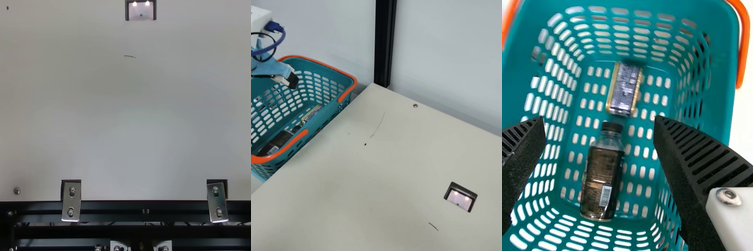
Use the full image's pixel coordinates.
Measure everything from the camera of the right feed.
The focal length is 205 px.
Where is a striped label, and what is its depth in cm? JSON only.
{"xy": [605, 196], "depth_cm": 33.0}
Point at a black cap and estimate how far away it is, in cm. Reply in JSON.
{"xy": [613, 127], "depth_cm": 36.1}
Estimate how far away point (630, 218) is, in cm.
38.7
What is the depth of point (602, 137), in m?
0.361
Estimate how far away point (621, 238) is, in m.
0.338
